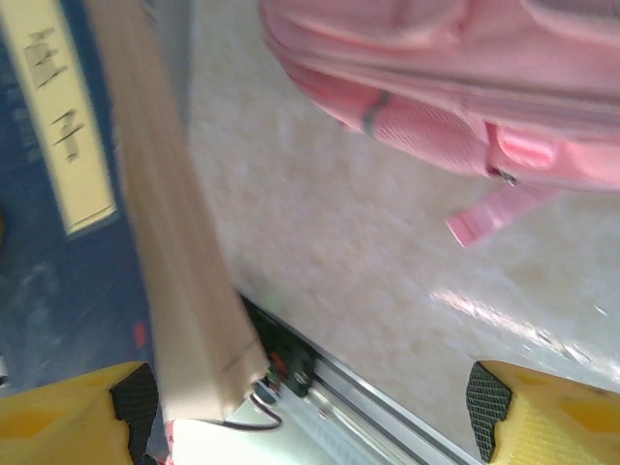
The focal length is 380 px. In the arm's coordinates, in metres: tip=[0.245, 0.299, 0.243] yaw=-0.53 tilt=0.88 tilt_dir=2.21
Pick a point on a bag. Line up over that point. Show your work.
Bag: at (485, 87)
Spot straight below the gripper: (576, 254)
Offset right in the picture ≈ -0.022 m
Offset up in the picture ≈ 0.094 m
Picture right, in the arm's axes = (cos(yaw), sin(yaw)) = (cos(-0.53), sin(-0.53)) = (0.863, -0.506)
Picture up, in the arm's axes = (-sin(yaw), cos(yaw)) = (0.506, 0.863)
Move = offset right · picture right + offset up · picture up = -0.022 · (0.863, -0.506) + 0.094 · (0.506, 0.863) = (0.029, 0.092) m
Goal = tip + move = (0.245, 0.299) + (0.029, 0.092) = (0.274, 0.391) m
Distance to move = √(0.029² + 0.092²) = 0.096 m
Lined up already (within 0.02 m)? 0.096 ≥ 0.02, so no
